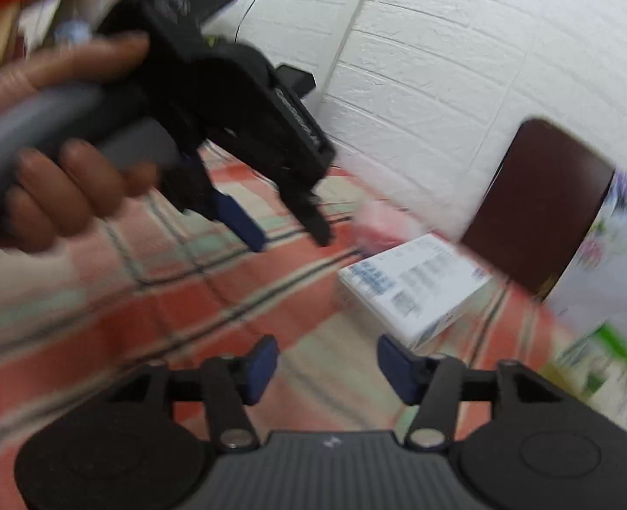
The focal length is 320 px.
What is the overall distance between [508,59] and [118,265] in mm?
537

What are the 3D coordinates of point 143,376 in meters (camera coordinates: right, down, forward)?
(-0.048, 0.033, 0.076)

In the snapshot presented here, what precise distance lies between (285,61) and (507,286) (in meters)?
0.594

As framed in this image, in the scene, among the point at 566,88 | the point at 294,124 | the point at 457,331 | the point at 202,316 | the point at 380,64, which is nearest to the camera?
the point at 294,124

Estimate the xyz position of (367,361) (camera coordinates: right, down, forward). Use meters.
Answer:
(0.032, 0.063, 0.183)

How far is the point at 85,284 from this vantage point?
0.478 feet

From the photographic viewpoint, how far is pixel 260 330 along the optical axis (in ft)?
0.575

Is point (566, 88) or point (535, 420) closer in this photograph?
point (535, 420)

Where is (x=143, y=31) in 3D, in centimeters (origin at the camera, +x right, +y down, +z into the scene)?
(-7.2, -9.3, 9.7)

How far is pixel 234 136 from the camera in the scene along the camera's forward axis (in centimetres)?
14.2

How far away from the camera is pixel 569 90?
12.14 inches

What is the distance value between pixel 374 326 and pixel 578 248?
359 mm

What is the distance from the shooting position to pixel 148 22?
94mm

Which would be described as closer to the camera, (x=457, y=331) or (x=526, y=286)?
(x=457, y=331)

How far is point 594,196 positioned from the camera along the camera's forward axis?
12.21 inches

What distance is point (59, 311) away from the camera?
0.125 metres

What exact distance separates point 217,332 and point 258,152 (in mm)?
93

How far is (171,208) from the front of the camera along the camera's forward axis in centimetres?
24.0

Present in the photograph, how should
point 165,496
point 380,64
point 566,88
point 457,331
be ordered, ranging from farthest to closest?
point 380,64
point 566,88
point 457,331
point 165,496

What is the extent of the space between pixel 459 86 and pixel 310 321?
1.427 ft

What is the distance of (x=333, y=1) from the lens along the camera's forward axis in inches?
19.39

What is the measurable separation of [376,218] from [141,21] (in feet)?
0.850
